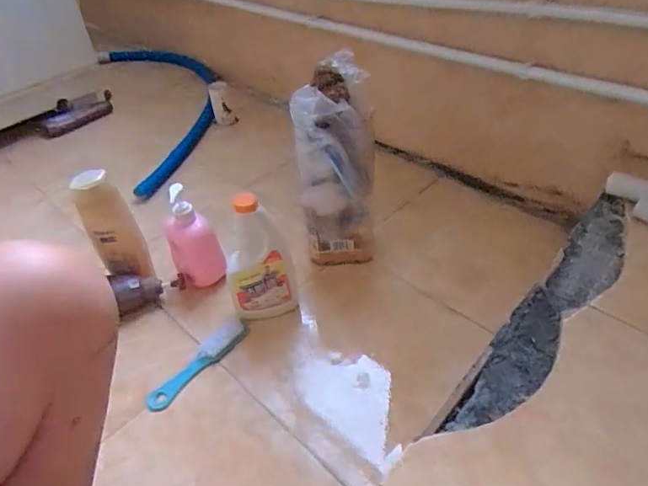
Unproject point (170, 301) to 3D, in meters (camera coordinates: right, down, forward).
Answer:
(-0.246, 0.094, 0.785)

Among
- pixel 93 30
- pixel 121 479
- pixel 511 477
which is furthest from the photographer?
pixel 93 30

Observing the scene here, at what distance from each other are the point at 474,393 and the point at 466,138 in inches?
25.01

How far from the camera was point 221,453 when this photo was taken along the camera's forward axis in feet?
1.984

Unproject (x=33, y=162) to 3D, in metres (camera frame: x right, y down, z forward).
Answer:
(-0.735, -0.205, 1.229)

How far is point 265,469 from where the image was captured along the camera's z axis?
59.2cm

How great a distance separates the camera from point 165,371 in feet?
2.276

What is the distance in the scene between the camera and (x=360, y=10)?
2.980ft

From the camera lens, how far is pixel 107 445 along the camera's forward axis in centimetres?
61.1

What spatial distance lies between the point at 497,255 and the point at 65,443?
2.287 ft

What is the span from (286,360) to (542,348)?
1.139 ft

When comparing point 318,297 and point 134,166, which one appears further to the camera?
point 134,166

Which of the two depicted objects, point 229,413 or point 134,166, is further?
point 134,166

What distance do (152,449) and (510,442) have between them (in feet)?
1.384

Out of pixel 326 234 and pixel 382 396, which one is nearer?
pixel 382 396

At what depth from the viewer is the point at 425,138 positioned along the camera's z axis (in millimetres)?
1016

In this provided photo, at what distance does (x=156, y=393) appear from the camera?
2.185 feet

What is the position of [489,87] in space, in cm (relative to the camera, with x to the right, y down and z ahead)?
(31.1, -29.3, 86.2)

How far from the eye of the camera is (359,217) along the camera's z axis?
0.753 m

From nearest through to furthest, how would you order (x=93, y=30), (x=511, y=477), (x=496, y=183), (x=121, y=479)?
1. (x=511, y=477)
2. (x=121, y=479)
3. (x=496, y=183)
4. (x=93, y=30)

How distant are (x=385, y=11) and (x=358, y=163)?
394 millimetres

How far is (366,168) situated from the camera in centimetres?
69.1

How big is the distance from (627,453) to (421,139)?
0.745 metres
